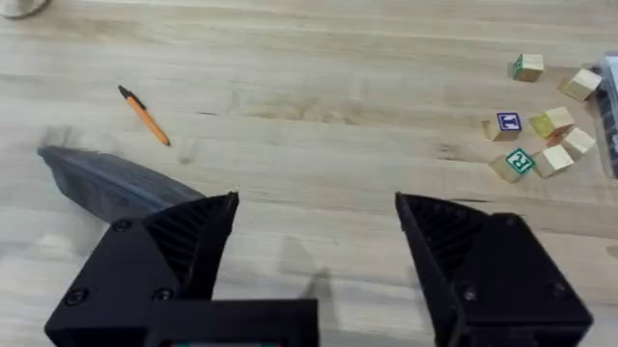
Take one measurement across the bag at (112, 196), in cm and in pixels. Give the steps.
Real size ~ 8.4 cm
Edges: (103, 220), (126, 160)
Size in the image = sqrt((126 - 103)**2 + (220 - 160)**2) = 64 px
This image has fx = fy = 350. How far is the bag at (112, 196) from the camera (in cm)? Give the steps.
Distance from the camera = focal length * real size / size in the image = 350 * 8.4 / 64 = 45.9 cm
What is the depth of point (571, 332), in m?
0.10
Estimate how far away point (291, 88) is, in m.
0.56
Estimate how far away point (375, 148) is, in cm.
51.3
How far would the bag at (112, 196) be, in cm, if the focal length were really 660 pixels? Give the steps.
Distance from the camera = focal length * real size / size in the image = 660 * 8.4 / 64 = 86.6 cm
